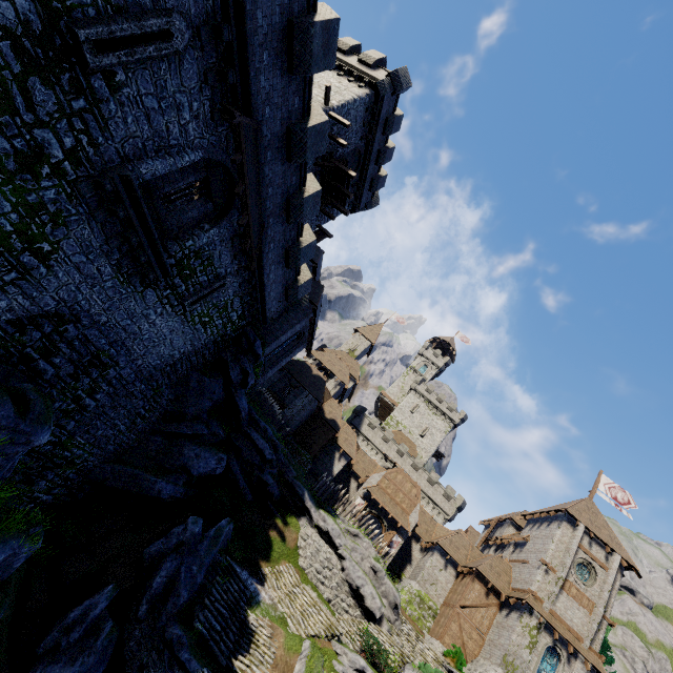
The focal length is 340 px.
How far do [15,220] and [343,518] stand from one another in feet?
92.3

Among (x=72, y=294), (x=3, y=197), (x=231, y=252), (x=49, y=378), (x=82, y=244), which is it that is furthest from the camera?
(x=231, y=252)

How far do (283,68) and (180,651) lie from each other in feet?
69.0

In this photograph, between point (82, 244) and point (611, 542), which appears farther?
point (611, 542)

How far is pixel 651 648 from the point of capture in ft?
213

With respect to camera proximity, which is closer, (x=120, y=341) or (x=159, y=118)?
(x=159, y=118)

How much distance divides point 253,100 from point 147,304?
8.45 metres

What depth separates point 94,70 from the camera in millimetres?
7797

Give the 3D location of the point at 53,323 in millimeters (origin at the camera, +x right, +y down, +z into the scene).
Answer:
(-9205, -427, 10930)

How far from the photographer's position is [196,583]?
15.3 metres

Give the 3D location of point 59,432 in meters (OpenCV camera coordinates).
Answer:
(-10.97, 3.81, 13.33)

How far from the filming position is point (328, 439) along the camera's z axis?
35.2 meters

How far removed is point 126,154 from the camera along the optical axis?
9438mm

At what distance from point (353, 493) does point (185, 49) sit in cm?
3934

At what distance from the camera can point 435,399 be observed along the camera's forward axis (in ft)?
211

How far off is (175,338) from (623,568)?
41229mm

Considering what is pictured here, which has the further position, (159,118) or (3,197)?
(159,118)

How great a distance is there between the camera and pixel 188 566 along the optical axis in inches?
612

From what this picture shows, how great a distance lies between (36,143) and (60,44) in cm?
217

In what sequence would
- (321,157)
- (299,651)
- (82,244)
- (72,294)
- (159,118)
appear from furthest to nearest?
(321,157) > (299,651) > (72,294) > (82,244) > (159,118)

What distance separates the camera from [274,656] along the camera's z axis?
52.3ft

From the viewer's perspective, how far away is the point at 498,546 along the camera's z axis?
1470 inches

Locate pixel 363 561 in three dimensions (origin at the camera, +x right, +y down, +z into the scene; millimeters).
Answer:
(2052, 17180, 25750)
